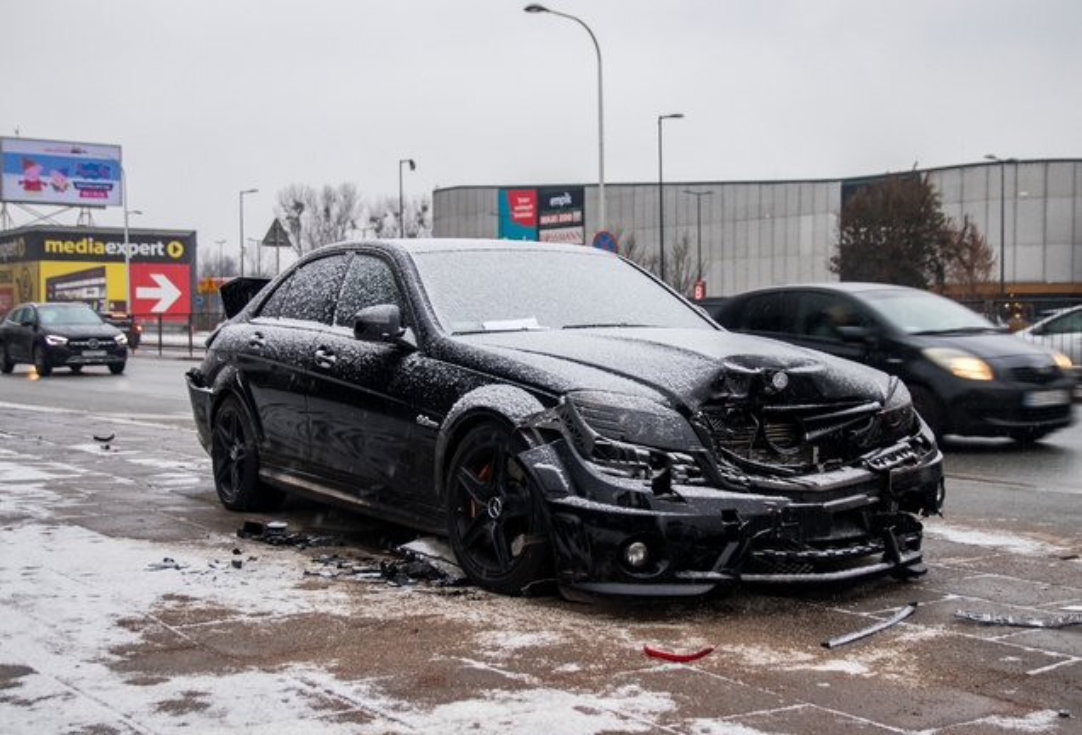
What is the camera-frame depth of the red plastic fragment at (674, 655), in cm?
439.1
